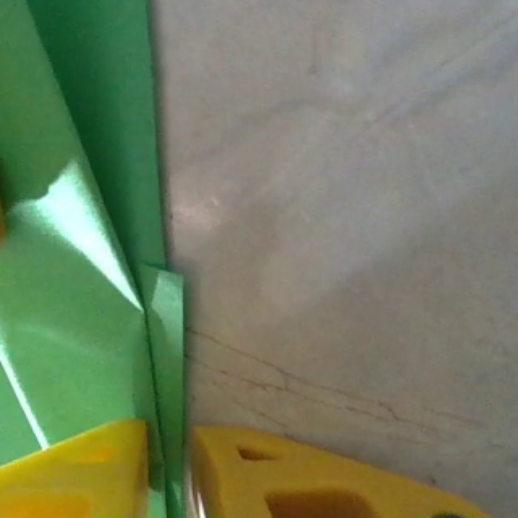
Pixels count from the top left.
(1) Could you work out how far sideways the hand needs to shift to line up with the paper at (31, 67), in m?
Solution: 0.02 meters to the left
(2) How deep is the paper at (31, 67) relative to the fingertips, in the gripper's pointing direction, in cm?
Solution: 1 centimeter
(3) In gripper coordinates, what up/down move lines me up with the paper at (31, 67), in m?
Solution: 0.05 meters up
